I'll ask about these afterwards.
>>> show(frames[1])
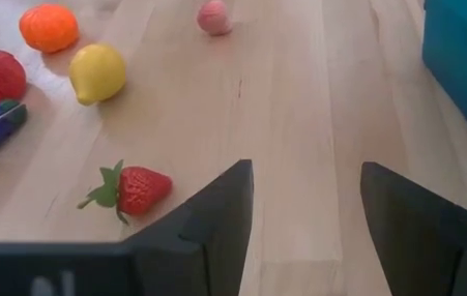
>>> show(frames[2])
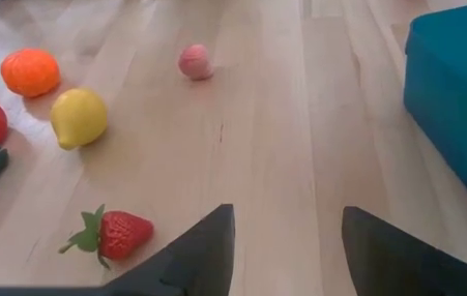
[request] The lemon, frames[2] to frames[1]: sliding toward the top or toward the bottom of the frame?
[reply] Toward the top.
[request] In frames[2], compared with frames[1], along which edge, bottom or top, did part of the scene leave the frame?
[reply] Bottom.
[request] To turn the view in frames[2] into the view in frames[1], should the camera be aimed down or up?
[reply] Down.
